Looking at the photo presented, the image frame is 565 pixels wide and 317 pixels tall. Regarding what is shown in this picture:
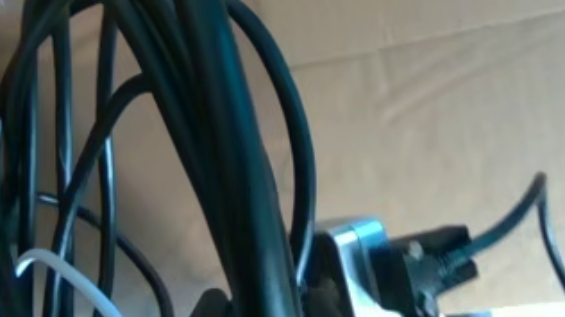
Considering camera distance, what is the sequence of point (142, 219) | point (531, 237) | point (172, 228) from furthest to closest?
point (531, 237)
point (172, 228)
point (142, 219)

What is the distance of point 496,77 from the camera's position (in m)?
0.81

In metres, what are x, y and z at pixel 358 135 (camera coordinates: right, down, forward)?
(0.113, -0.036, 0.875)

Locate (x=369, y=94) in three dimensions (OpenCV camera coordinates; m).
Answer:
(0.127, -0.096, 0.855)

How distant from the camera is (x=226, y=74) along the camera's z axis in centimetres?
7.4

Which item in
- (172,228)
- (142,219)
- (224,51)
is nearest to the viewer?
(224,51)

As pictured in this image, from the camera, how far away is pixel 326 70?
85.8 centimetres

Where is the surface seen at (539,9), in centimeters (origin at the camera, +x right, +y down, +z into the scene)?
(34.4, -20.0, 77.3)

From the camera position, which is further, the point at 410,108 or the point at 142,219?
the point at 410,108

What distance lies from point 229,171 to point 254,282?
1.4 cm

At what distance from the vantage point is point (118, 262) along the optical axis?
413 millimetres

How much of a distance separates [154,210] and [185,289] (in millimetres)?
79

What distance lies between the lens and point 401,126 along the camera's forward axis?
0.86 metres

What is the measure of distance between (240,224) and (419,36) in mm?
791

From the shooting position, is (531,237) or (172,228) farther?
(531,237)

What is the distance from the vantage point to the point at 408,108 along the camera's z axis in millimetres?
848

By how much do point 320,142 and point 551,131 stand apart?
1.062 feet

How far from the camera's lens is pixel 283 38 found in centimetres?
85.9

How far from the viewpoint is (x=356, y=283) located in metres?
0.20

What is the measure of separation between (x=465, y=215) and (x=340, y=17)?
34.4 centimetres

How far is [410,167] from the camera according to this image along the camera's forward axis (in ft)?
2.86

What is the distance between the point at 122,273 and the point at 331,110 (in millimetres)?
519
